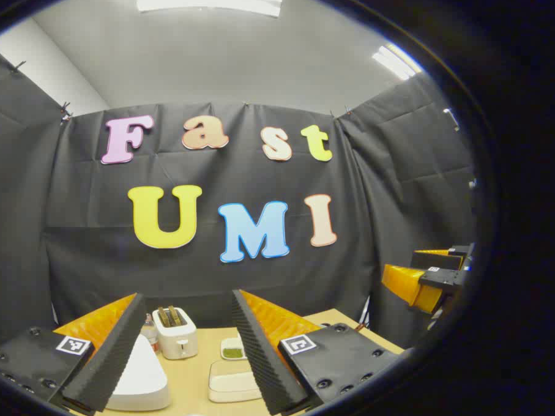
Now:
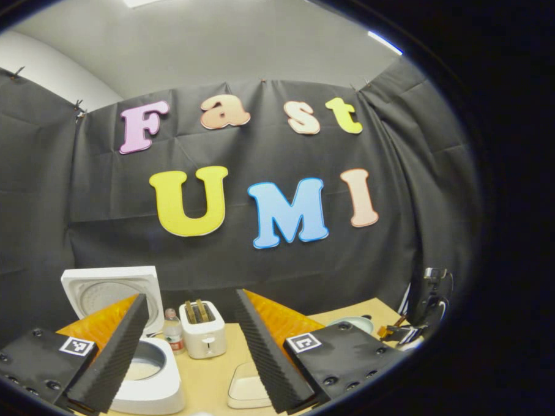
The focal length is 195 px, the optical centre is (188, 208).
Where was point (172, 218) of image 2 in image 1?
[146, 231]
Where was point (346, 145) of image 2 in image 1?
[314, 171]
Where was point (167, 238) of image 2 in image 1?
[141, 248]
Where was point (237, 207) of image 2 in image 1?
[207, 224]
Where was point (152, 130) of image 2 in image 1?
[135, 144]
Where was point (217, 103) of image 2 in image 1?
[199, 124]
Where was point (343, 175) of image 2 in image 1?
[307, 200]
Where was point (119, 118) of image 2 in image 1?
[103, 127]
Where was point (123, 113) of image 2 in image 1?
[108, 123]
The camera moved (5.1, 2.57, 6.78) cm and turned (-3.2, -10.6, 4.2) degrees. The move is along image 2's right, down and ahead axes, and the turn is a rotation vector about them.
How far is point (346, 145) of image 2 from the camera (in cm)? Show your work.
Same point in image 1: (314, 171)
Lens distortion: too large to triangulate
Estimated depth ≈ 72.5 cm
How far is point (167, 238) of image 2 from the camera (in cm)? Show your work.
Same point in image 1: (141, 248)
Lens distortion: too large to triangulate
Estimated depth ≈ 89.1 cm
